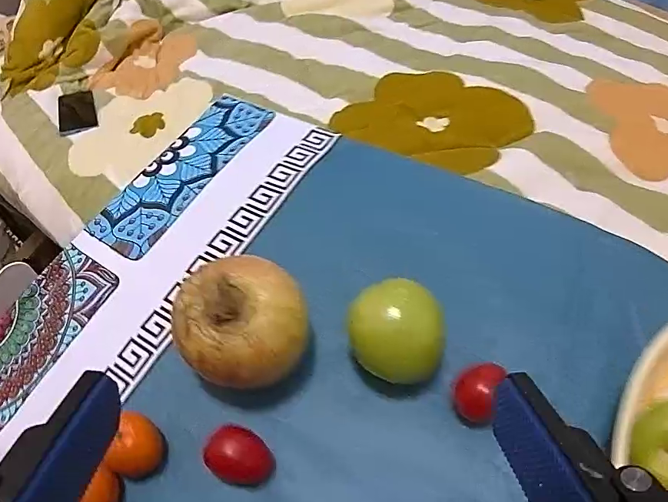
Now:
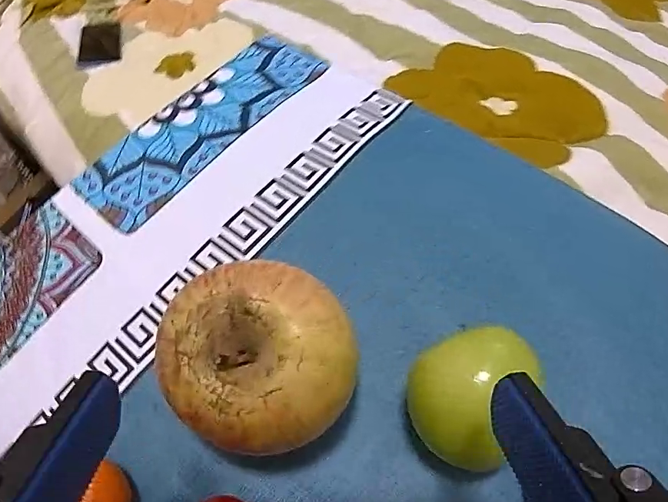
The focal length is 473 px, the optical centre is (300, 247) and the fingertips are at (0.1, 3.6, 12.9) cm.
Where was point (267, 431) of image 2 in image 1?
[252, 363]
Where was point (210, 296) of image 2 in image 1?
[204, 279]
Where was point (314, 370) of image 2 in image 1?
[277, 317]
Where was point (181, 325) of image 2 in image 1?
[187, 300]
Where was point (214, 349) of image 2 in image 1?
[210, 312]
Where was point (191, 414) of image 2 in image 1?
[200, 359]
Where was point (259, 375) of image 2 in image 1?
[241, 325]
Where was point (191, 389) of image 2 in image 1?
[198, 339]
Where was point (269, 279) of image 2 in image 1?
[241, 264]
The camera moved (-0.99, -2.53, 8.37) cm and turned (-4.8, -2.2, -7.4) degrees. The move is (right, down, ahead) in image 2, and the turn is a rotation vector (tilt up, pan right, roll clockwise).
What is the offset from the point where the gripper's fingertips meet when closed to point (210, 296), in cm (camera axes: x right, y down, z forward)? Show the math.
Same point in image 1: (204, 279)
Lens distortion: small
With the camera's turn undone = (204, 279) rotated by (4.8, 2.2, 7.4) degrees = (222, 228)
Disparity in y = 228 - 296 = -68 px
Pixels from centre = 228 - 247 = -19 px
Depth = (focal length * move down - pixels from centre * move ahead) / disparity = (473 * (-2.53) - (-19) * 8.37) / (-68) = (-1196.69 - (-159.03)) / (-68) = -1037.66 / (-68) = 15.3 cm
Right of the camera = (x - centre x) * depth / focal length = (210 - 300) * 15.3 / 473 = -2.9 cm
Down from the camera = (y - centre y) * depth / focal length = (296 - 247) * 15.3 / 473 = 1.6 cm
From the fingertips = (right, down, depth) - fingertips = (-2.9, 1.6, 15.3) - (0.1, 3.6, 12.9) = (-3.0, -2.0, 2.4) cm
If I closed now, would that point be between the fingertips? no
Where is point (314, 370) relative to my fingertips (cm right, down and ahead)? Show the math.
Same point in image 1: (277, 317)
Lens distortion: small
With the camera's turn undone = (277, 317) rotated by (4.8, 2.2, 7.4) degrees = (289, 275)
Disparity in y = 275 - 370 = -95 px
Pixels from centre = 275 - 247 = 28 px
Depth = (focal length * move down - pixels from centre * move ahead) / disparity = (473 * (-2.53) - 28 * 8.37) / (-95) = (-1196.69 - 234.36) / (-95) = -1431.05 / (-95) = 15.1 cm
Right of the camera = (x - centre x) * depth / focal length = (314 - 300) * 15.1 / 473 = 0.4 cm
Down from the camera = (y - centre y) * depth / focal length = (370 - 247) * 15.1 / 473 = 3.9 cm
From the fingertips = (right, down, depth) - fingertips = (0.4, 3.9, 15.1) - (0.1, 3.6, 12.9) = (0.3, 0.3, 2.2) cm
If I closed now, would that point be between the fingertips? no
